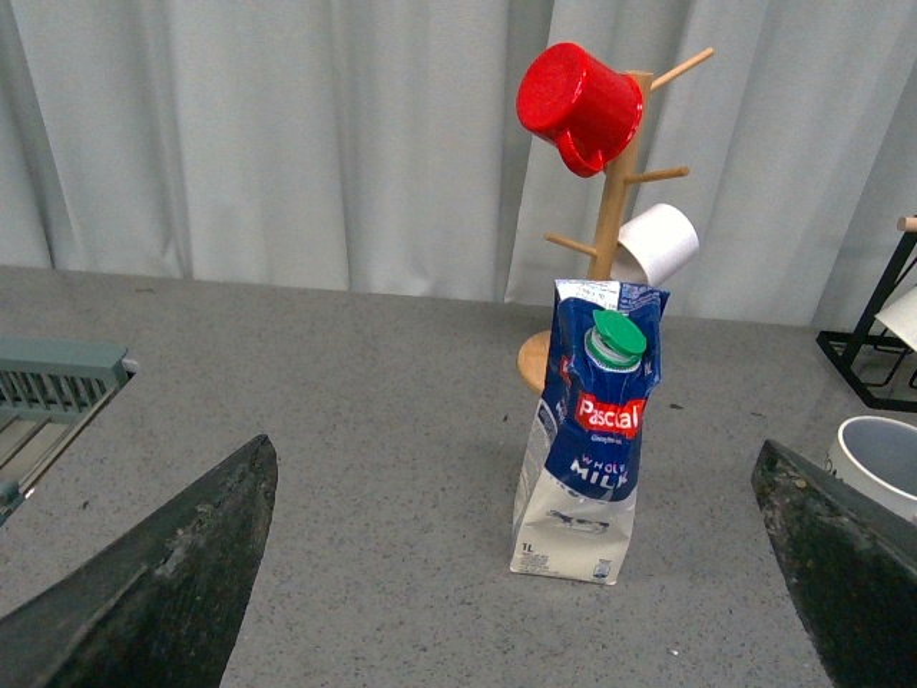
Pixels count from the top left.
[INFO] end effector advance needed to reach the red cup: 35.3 cm.
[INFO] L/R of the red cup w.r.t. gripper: Right.
